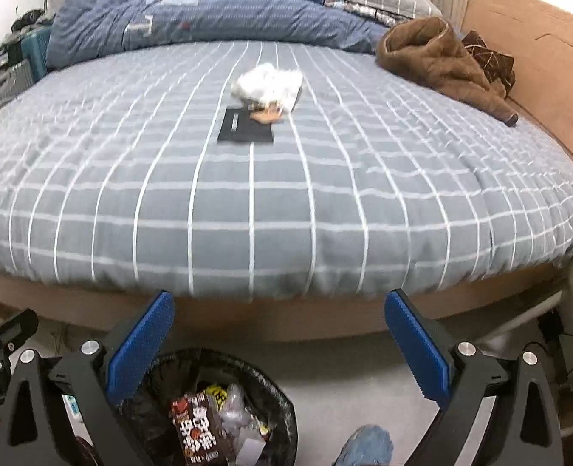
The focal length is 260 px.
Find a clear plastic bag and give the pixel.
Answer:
[233, 409]

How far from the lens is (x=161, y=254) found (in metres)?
0.194

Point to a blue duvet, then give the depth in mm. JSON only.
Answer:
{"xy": [190, 16], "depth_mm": 654}

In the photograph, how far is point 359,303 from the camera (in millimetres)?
297

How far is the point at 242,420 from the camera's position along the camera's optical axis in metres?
0.405

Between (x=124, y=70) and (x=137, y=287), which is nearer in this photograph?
(x=137, y=287)

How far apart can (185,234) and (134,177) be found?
0.087 m

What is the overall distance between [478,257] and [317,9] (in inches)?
38.58

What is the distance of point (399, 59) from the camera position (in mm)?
566

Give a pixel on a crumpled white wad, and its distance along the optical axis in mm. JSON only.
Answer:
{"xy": [269, 84], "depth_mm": 335}

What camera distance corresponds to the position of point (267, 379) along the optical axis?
34.8 centimetres

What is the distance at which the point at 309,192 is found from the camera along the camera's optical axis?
0.221m

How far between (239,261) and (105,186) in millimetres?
152

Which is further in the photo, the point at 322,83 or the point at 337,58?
the point at 337,58

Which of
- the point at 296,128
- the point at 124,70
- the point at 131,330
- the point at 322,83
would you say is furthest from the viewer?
the point at 124,70

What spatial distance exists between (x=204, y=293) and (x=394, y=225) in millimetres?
176

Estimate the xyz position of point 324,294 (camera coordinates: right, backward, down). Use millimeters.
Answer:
(34, -229, 55)

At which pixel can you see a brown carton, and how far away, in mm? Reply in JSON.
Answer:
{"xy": [197, 433], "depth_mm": 364}

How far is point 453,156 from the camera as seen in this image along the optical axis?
305mm

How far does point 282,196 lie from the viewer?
216mm

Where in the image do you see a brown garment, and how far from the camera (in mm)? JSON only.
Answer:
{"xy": [441, 63], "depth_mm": 513}

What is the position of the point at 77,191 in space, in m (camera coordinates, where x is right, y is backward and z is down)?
(-0.210, -0.200, -0.039)

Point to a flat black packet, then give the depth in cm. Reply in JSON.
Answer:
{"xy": [246, 126], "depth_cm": 28.6}
